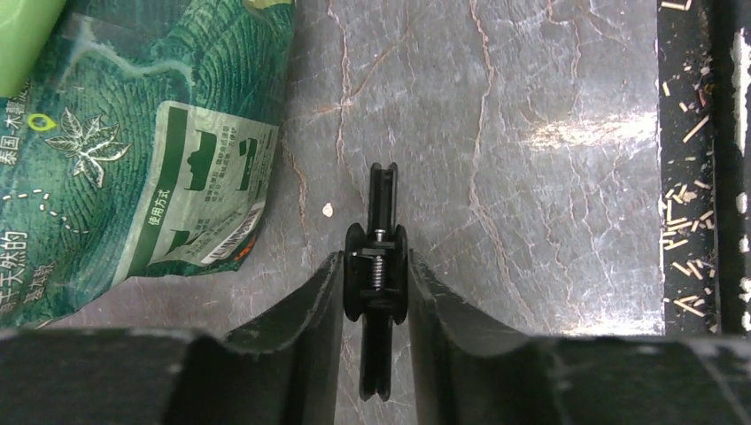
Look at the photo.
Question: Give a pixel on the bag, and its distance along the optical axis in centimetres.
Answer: (106, 150), 12 cm

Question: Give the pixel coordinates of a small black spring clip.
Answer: (382, 200)

